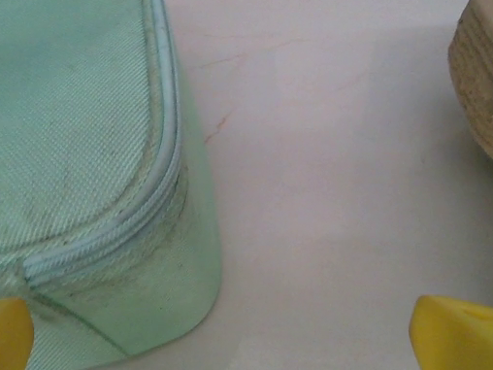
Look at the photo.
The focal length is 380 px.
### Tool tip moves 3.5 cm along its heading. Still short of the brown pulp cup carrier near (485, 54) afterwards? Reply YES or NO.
YES.

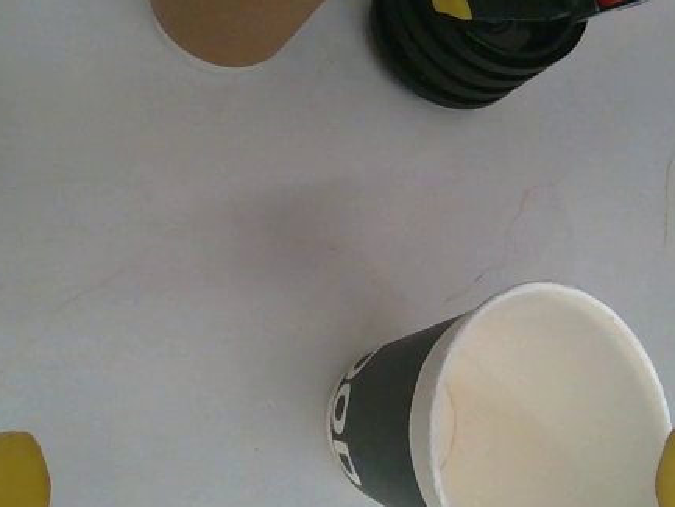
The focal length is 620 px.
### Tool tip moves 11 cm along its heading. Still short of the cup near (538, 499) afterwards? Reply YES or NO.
NO.

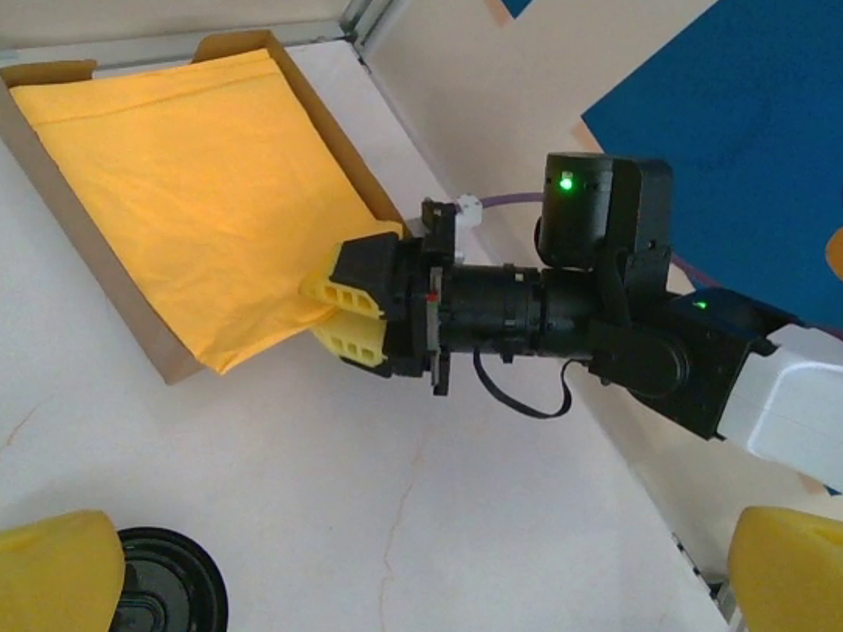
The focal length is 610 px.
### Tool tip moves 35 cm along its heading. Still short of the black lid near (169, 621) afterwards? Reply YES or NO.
NO.

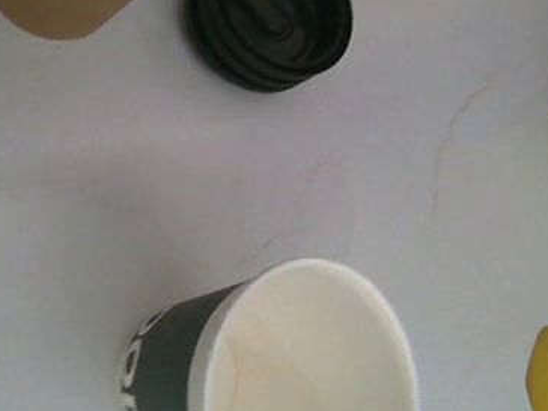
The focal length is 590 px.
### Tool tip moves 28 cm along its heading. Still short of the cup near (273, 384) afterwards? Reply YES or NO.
NO.

